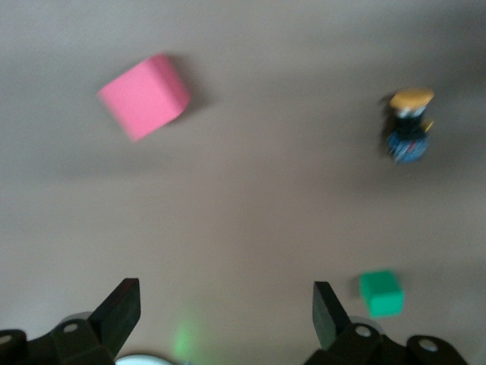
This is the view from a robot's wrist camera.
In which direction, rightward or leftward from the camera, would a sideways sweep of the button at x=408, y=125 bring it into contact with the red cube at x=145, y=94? Leftward.
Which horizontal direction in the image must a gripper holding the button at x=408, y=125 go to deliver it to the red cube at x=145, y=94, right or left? Left.
